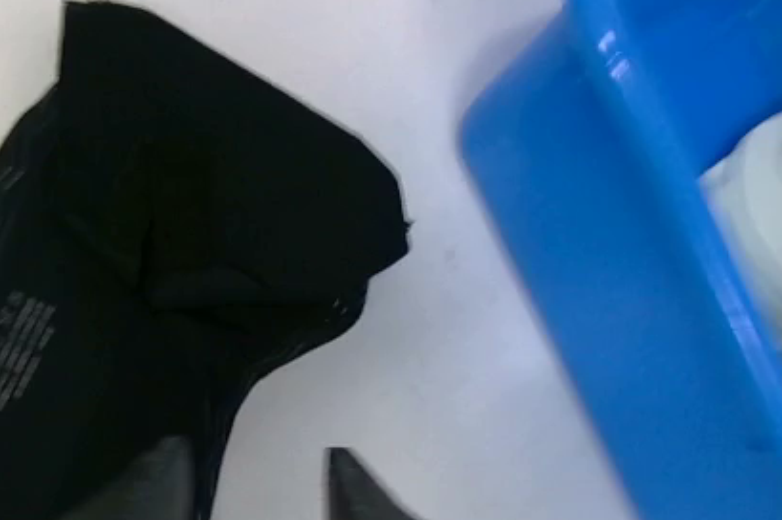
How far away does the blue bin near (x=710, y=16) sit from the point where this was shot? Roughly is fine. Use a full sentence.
The estimated depth of the blue bin from the camera is 42 centimeters.

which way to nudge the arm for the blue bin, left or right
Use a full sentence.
To reach the blue bin, the hand has to go right.

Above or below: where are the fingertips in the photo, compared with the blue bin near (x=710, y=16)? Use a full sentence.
In the photo, the fingertips are below the blue bin near (x=710, y=16).

